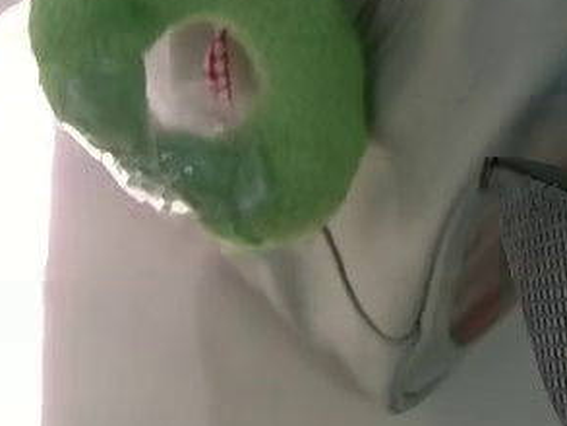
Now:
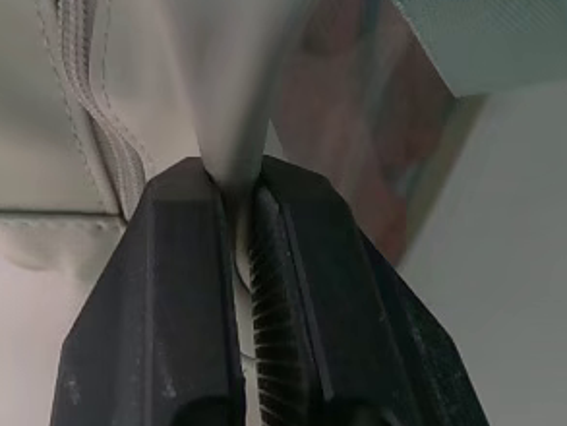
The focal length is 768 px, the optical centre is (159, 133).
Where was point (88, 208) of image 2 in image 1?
hidden
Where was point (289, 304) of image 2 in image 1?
on the gripper
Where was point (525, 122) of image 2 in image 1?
out of view
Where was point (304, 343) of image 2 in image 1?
on the gripper
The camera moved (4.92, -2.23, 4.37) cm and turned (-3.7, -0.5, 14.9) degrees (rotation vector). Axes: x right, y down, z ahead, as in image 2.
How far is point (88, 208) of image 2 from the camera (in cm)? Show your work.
Same point in image 1: hidden, so can't triangulate
Depth by eye ≈ 14.4 cm
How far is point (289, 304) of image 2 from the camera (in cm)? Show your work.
Same point in image 1: it moves with the camera, so can't triangulate
Depth by eye ≈ 6.9 cm
